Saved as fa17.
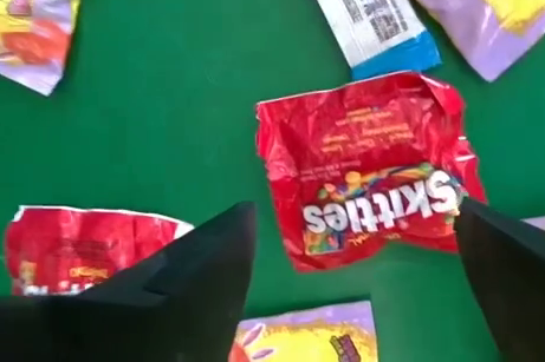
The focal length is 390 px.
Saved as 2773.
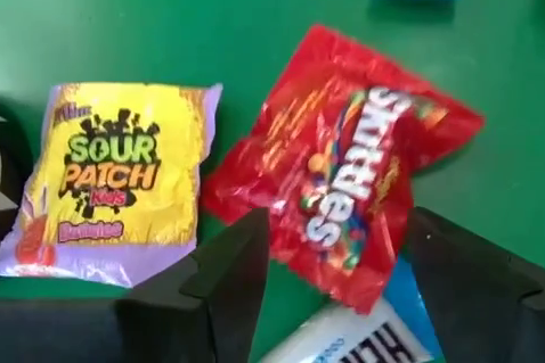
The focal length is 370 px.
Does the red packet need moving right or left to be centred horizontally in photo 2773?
Left.
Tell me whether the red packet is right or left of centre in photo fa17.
Right.
